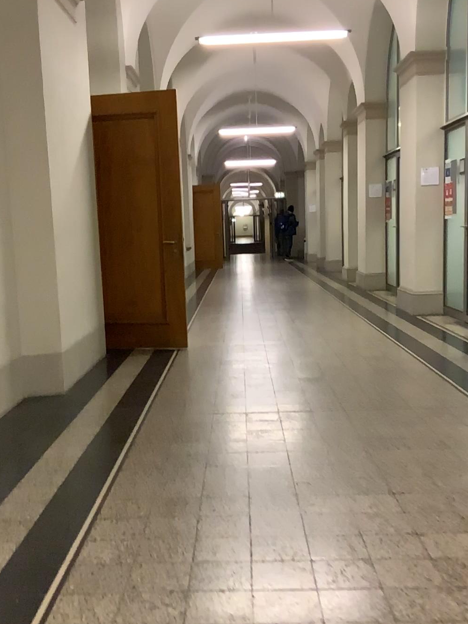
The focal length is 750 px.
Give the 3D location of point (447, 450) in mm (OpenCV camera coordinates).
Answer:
(1034, 673, 3625)

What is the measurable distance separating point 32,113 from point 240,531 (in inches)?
133

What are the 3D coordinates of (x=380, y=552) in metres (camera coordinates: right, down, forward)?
(0.50, 0.82, 2.53)

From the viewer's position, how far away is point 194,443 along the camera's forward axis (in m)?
3.84

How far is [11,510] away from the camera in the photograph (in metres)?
3.00

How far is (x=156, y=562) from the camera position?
251 centimetres

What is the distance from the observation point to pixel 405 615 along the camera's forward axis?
2.12m

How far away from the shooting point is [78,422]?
170 inches

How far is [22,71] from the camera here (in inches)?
195

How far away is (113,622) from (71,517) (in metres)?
0.84

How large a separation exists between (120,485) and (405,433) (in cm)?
156

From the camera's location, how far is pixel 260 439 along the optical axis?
388 cm

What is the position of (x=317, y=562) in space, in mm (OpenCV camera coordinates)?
(277, 834, 2470)

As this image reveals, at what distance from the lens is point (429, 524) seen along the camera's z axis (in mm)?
2751

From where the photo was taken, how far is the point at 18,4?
4947 mm
